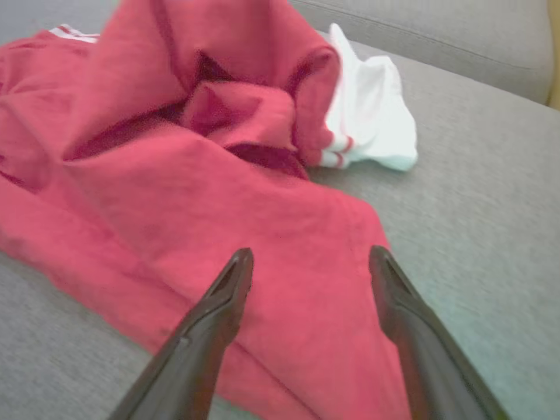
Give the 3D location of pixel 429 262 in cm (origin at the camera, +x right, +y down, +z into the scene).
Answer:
(7.4, 2.6, 13.5)

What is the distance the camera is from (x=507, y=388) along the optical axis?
0.340ft

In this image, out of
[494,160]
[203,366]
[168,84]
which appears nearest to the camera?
[203,366]

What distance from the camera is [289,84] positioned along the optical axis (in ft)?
0.426

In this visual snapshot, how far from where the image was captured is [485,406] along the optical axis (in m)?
0.049

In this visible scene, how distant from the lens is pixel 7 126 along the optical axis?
0.157 meters

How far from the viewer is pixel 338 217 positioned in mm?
120

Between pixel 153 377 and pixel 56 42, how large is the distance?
28.0 cm

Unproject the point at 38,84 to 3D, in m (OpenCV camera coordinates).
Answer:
(-0.153, -0.079, 0.195)

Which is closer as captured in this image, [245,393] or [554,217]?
[245,393]

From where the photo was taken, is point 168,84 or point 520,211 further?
point 520,211

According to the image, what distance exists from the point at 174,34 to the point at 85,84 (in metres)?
0.039

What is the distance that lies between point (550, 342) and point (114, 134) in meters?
0.209

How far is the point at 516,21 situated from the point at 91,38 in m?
0.537

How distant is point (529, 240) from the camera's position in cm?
14.4

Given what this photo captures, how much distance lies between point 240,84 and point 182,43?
26 millimetres

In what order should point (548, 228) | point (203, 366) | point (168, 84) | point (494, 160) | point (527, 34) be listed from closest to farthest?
point (203, 366)
point (168, 84)
point (548, 228)
point (494, 160)
point (527, 34)

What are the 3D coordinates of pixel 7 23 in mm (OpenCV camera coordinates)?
(-251, -173, 284)

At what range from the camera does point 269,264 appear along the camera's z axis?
113 millimetres

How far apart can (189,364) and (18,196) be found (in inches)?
5.34

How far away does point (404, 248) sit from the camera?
0.140 metres

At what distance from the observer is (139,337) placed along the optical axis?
116 mm

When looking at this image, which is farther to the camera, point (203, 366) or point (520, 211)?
point (520, 211)
